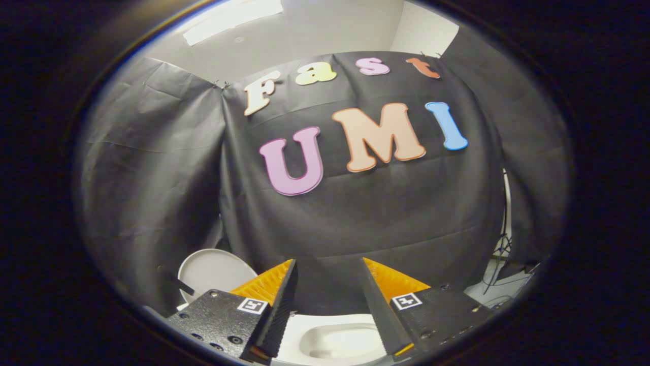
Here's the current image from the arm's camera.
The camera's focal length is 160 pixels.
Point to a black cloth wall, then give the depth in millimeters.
(355, 223), 610 mm
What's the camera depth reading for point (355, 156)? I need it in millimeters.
roughly 647 mm
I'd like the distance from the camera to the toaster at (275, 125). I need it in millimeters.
not in the image
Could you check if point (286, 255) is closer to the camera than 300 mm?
no
